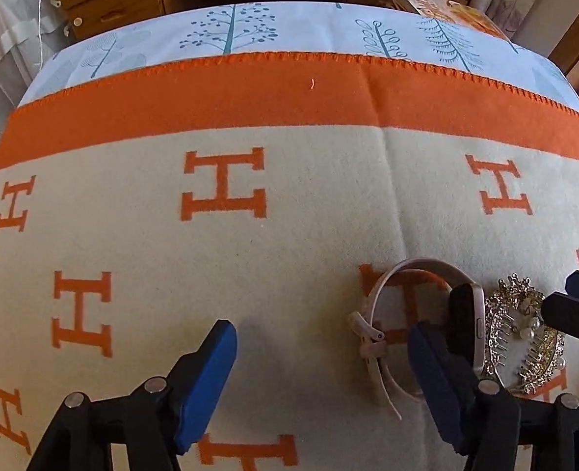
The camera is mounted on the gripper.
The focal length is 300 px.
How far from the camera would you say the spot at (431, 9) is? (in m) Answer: 0.427 m
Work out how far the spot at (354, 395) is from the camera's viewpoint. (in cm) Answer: 12.0 cm
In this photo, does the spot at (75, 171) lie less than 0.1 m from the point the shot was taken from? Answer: No
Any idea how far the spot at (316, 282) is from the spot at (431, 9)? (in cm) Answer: 61.5 cm
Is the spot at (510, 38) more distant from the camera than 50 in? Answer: No
